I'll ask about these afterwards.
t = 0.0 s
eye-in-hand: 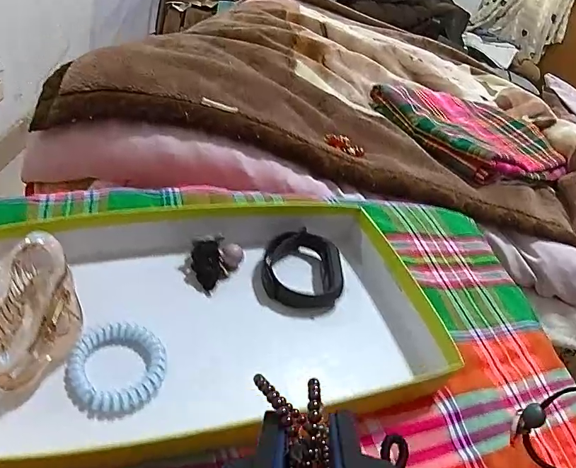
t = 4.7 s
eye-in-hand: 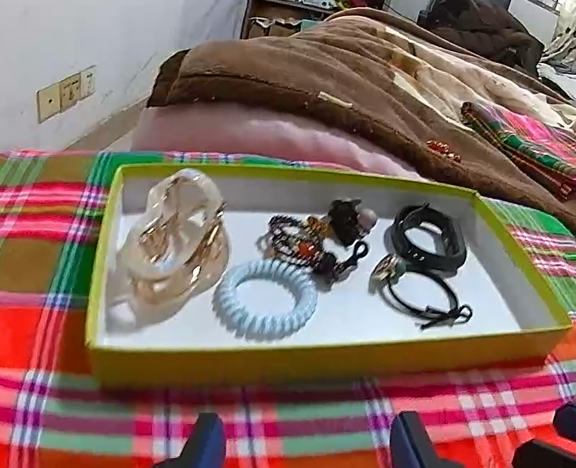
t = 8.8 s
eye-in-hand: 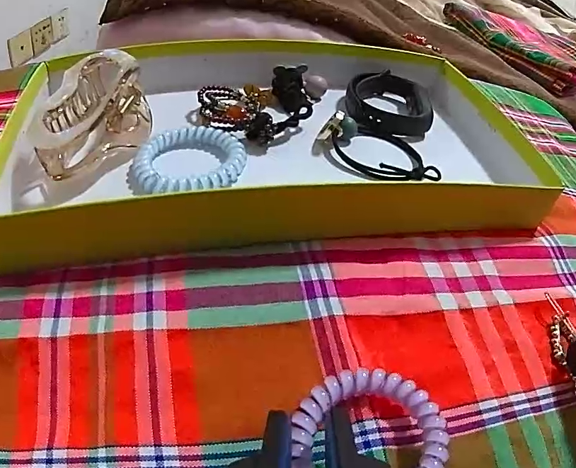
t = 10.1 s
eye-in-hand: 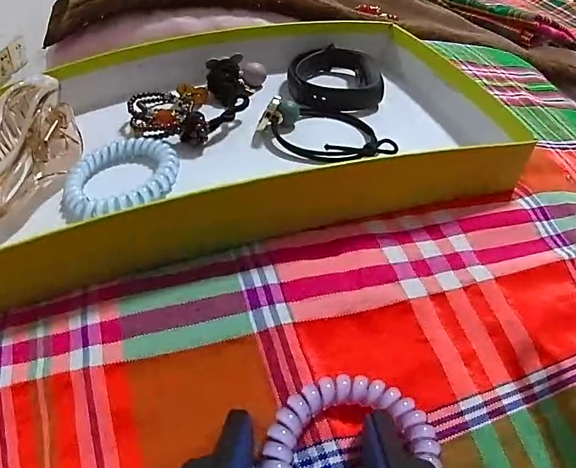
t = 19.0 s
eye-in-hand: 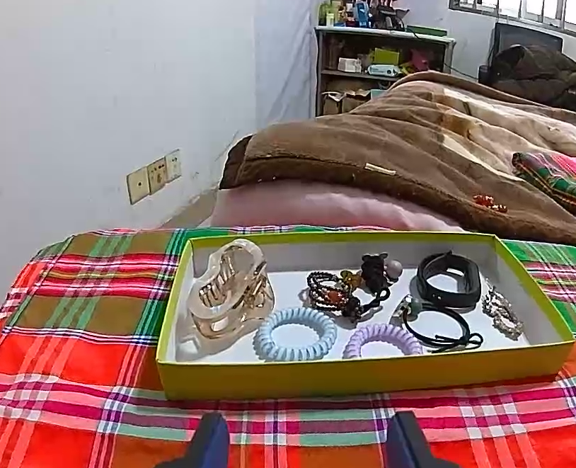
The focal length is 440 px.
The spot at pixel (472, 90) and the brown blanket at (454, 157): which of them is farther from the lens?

The spot at pixel (472, 90) is the farther one.

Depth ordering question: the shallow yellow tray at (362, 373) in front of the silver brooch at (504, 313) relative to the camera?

Yes.

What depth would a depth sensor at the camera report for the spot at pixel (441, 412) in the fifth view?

The camera is 235 millimetres from the spot at pixel (441, 412) in the fifth view.

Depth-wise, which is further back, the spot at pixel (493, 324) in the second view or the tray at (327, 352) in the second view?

I think the spot at pixel (493, 324) in the second view.

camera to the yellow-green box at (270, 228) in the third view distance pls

Roughly 172 millimetres from the viewpoint.

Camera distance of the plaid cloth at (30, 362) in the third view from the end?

It's 128 millimetres away.

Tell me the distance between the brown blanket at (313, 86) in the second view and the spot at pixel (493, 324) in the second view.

Straight line: 355 millimetres.

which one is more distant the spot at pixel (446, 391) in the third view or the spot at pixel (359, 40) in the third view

Farther: the spot at pixel (359, 40) in the third view

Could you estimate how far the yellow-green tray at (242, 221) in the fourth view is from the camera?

Depth: 156 millimetres.

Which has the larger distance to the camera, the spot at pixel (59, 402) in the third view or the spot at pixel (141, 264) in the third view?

That would be the spot at pixel (141, 264) in the third view.

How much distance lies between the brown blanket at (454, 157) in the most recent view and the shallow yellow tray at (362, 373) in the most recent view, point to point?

556 millimetres or so.

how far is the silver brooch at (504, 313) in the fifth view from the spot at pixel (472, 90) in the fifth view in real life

Roughly 1586 millimetres.

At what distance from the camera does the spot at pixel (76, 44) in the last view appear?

905 millimetres from the camera.

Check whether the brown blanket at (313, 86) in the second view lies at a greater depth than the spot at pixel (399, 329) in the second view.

Yes.

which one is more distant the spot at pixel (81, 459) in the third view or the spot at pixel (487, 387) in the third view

The spot at pixel (487, 387) in the third view is the more distant one.

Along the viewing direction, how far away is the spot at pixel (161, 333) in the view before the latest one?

Estimated at 138 millimetres.

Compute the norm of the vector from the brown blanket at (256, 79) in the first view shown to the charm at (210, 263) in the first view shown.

It's about 354 millimetres.

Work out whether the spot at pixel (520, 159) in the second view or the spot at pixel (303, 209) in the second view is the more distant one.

The spot at pixel (520, 159) in the second view lies farther out.

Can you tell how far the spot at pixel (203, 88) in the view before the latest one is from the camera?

Roughly 240 millimetres.

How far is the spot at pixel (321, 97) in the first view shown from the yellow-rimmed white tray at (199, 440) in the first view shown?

Roughly 560 millimetres.

